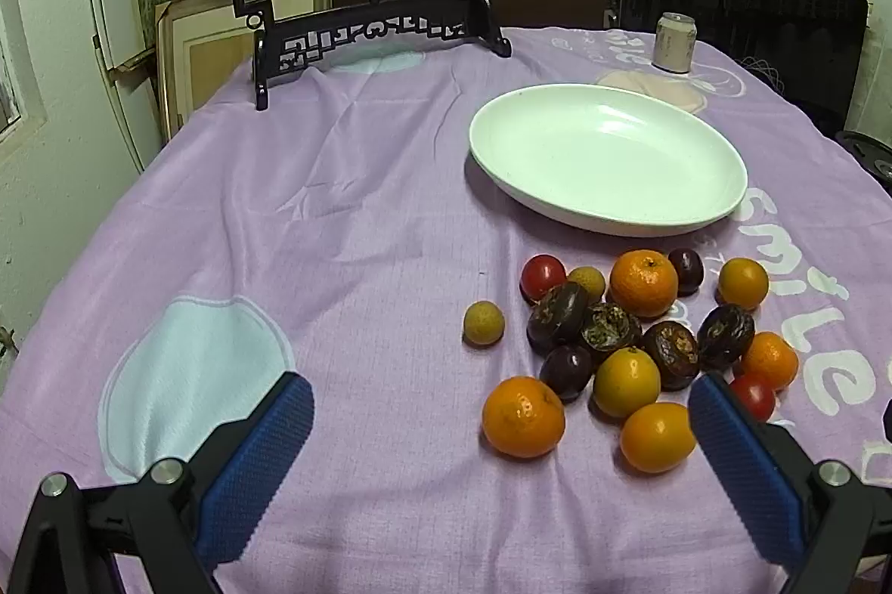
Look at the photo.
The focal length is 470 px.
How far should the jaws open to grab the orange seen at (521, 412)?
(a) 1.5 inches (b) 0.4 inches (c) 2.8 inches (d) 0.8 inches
(a)
